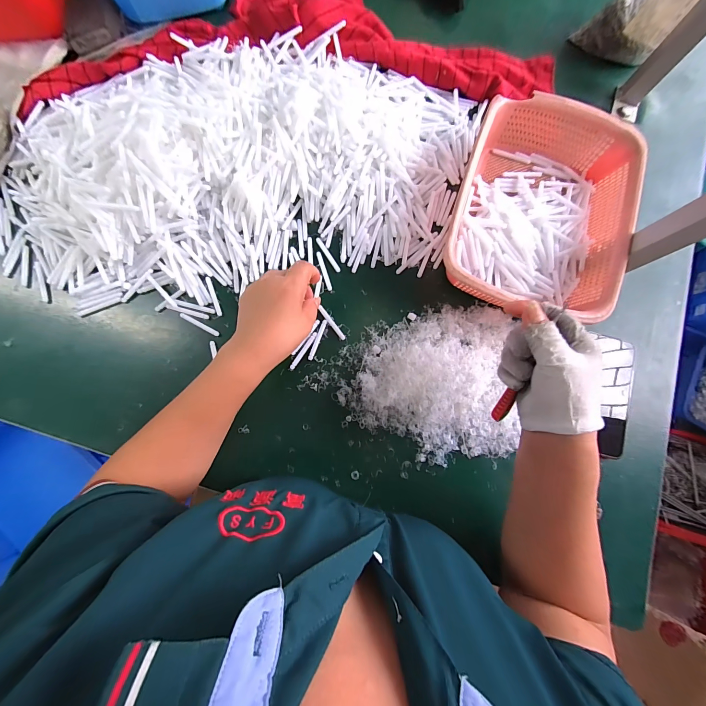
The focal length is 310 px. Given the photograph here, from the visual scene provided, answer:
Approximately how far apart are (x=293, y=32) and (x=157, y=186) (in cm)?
32.5

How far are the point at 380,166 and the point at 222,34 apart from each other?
329 mm

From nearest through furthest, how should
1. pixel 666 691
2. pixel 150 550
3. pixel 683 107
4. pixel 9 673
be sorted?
pixel 9 673 → pixel 150 550 → pixel 683 107 → pixel 666 691

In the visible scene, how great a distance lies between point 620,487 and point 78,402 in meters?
0.72

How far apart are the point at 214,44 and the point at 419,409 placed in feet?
1.99

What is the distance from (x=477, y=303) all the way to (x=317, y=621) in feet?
1.30

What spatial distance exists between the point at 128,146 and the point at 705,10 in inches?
29.27

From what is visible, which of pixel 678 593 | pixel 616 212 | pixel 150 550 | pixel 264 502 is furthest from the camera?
pixel 678 593

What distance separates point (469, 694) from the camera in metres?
0.15

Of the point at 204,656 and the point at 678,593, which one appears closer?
the point at 204,656

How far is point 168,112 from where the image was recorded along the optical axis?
0.40 meters

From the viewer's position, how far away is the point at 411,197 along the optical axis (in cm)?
44.1

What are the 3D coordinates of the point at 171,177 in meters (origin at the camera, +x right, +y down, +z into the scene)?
(-0.237, -0.229, 0.401)

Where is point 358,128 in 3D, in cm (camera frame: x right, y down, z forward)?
(0.8, -31.6, 43.3)

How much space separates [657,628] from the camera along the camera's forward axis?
24.50 inches

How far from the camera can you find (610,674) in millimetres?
230

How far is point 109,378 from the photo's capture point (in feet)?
1.32

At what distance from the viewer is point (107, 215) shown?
0.39 m

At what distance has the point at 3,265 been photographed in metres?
0.42

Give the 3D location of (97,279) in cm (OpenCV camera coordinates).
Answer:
(-34.8, -10.0, 41.7)

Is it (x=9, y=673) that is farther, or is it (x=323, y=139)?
(x=323, y=139)

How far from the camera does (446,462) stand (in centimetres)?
39.8

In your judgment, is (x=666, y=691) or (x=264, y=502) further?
(x=666, y=691)
